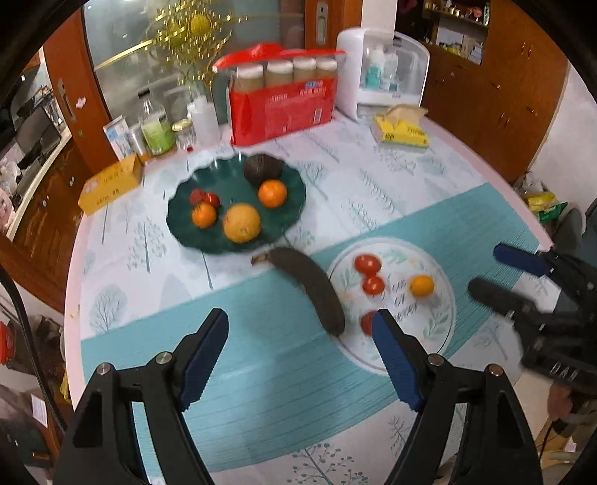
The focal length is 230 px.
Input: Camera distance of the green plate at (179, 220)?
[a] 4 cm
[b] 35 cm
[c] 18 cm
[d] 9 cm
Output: b
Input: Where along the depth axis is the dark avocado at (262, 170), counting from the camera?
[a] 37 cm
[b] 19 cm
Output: a
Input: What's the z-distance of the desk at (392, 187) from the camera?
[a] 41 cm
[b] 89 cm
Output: a
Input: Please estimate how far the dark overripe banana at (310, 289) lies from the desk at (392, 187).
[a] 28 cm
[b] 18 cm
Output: a
